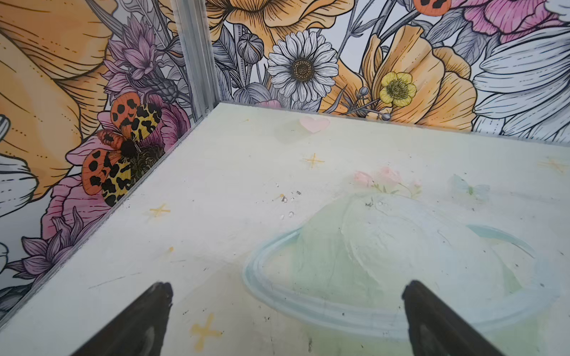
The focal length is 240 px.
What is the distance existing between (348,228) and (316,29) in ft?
0.996

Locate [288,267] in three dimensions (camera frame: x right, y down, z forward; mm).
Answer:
(3, 75, 227)

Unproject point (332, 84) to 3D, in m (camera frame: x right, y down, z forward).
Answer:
(0.086, -0.160, 0.428)

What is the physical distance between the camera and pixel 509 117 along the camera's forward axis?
385 millimetres

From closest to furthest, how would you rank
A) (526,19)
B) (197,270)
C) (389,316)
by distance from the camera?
1. (389,316)
2. (197,270)
3. (526,19)

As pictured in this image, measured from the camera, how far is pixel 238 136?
0.376 meters

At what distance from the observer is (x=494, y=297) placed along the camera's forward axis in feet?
0.674

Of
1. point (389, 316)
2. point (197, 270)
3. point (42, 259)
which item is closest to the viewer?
point (389, 316)

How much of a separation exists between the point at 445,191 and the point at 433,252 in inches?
3.63

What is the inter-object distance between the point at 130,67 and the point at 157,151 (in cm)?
12.6

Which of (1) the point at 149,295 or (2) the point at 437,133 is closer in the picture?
(1) the point at 149,295

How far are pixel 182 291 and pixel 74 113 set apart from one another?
0.220 m

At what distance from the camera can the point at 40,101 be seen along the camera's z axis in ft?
0.765

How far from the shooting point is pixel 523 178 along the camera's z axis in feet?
1.000

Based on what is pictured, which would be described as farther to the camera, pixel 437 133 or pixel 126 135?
pixel 437 133

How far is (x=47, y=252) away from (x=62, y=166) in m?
0.089

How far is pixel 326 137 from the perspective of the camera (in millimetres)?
372

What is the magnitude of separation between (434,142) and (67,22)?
0.474 meters

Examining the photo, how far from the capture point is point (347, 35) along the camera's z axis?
37.2 cm

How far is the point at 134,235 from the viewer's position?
25.2 centimetres

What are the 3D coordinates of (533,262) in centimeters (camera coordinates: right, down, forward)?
(23.0, 7.3, 22.6)

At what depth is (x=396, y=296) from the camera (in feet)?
0.682
